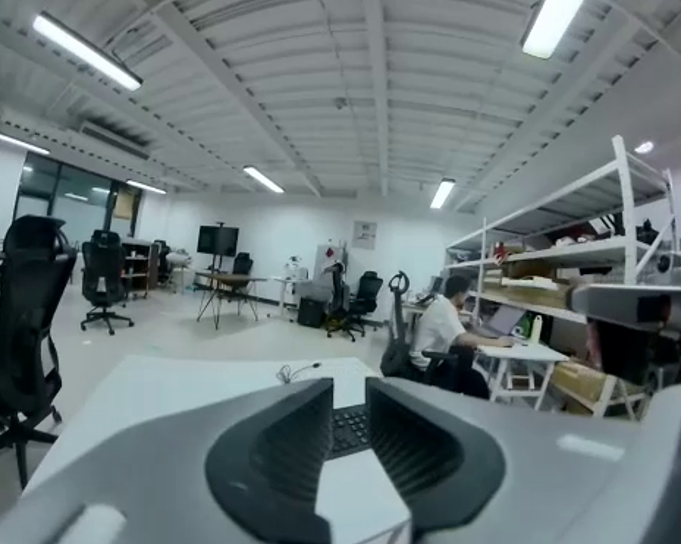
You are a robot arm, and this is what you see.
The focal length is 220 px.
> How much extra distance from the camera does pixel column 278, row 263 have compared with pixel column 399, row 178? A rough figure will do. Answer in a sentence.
From the camera, pixel column 278, row 263 is more distant than pixel column 399, row 178 by 1.2 metres.
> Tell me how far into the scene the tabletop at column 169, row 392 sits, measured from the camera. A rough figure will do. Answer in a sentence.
The depth of the tabletop at column 169, row 392 is 0.4 metres.
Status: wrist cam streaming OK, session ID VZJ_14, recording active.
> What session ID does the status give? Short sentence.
The session ID is VZJ_14.
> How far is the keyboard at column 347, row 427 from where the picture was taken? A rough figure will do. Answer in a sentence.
In camera coordinates, the keyboard at column 347, row 427 has a depth of 0.4 metres.
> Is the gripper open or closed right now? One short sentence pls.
The gripper is open, with a gap between its two fingers.
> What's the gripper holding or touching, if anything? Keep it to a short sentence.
The gripper isn't holding anything.
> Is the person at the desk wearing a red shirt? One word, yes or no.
No
